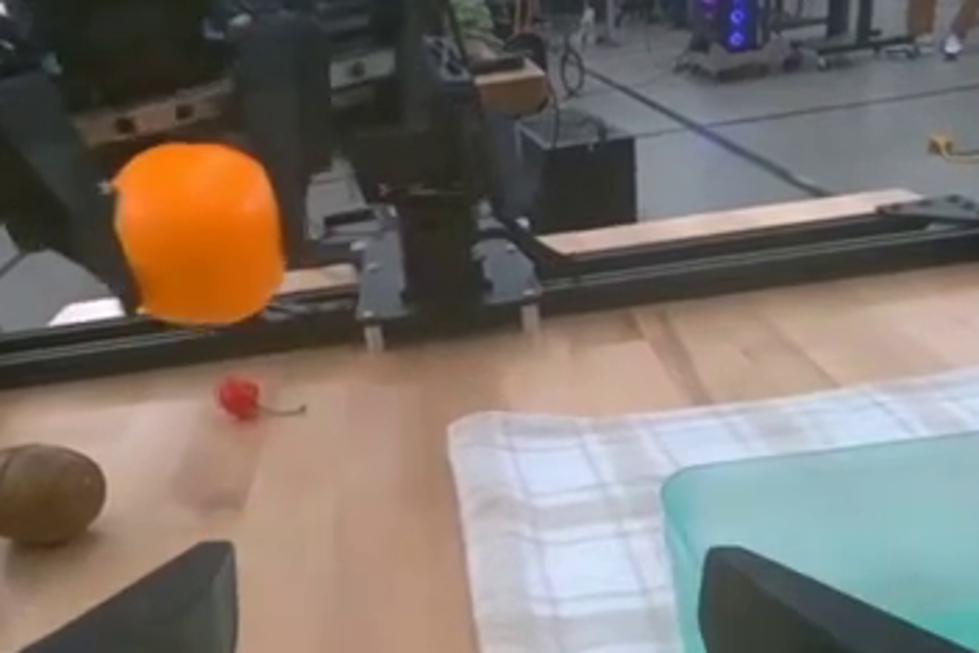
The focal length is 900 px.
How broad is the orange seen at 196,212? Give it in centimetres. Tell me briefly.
The orange seen at 196,212 has a width of 4.6 centimeters.
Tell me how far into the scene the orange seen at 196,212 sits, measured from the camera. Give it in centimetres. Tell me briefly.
Along the camera's viewing axis, the orange seen at 196,212 is 24.8 centimeters out.
